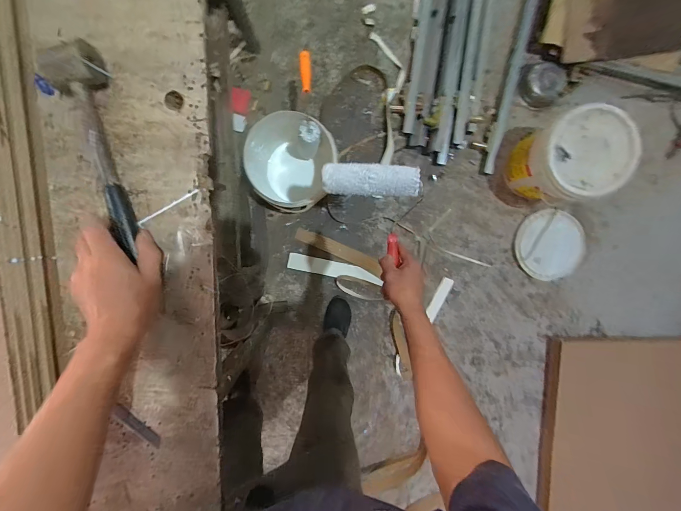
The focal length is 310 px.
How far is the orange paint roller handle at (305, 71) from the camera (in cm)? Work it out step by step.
Edge pixels: (304, 49), (306, 93)
Physical size: about 13.4 cm
Size in the image = sqrt((306 - 304)^2 + (93 - 49)^2) = 44 px
Depth = focal length * physical size / size in the image = 310 * 13.4 / 44 = 94.4 cm
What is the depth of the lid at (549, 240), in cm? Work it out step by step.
Edge pixels: (512, 245), (586, 245)
Physical size: about 29.6 cm
Size in the image = 586 - 512 = 74 px
Depth = focal length * physical size / size in the image = 310 * 29.6 / 74 = 124.0 cm
